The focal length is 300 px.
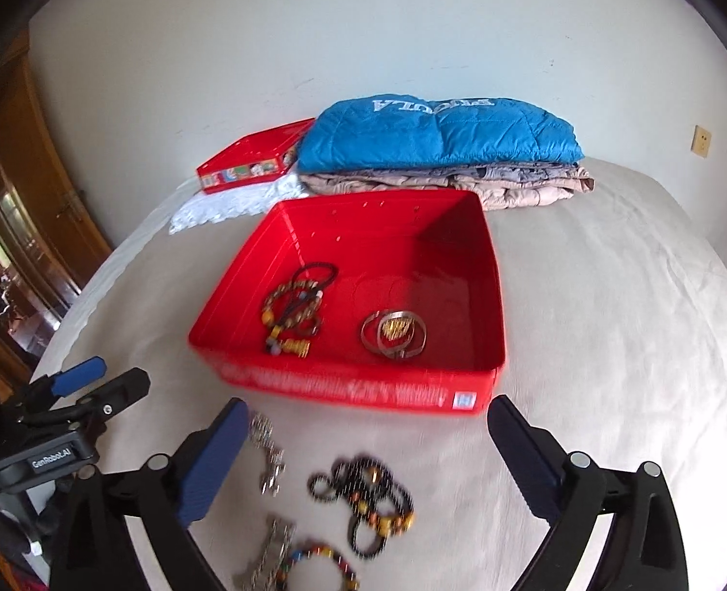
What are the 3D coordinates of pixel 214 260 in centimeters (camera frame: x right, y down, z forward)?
(-23.4, -5.7, 42.4)

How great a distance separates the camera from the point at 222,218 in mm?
522

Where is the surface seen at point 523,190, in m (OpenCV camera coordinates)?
(0.233, -0.158, 0.373)

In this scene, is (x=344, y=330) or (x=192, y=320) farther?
(x=192, y=320)

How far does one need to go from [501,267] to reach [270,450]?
0.298 meters

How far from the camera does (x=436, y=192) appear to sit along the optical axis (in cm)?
32.2

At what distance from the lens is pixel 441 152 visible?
40.0 cm

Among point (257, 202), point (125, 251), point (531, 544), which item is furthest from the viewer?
point (125, 251)

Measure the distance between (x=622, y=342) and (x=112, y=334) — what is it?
69.7 centimetres

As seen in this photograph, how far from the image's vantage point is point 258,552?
0.500 feet

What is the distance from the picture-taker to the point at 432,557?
13.9cm

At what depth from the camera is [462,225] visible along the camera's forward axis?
1.108ft

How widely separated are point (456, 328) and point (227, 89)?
0.846 meters

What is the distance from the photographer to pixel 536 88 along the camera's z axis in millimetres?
474

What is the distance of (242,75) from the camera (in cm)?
58.7

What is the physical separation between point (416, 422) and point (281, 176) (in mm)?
514

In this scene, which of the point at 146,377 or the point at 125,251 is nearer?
the point at 146,377

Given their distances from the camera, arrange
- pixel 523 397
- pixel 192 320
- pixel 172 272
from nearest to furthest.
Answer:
pixel 523 397
pixel 192 320
pixel 172 272

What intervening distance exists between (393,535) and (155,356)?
0.339 meters

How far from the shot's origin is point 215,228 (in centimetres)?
50.7

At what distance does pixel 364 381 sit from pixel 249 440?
12.4 centimetres

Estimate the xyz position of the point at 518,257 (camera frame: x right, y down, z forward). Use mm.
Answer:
(184, -48, 318)

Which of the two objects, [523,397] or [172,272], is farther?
[172,272]
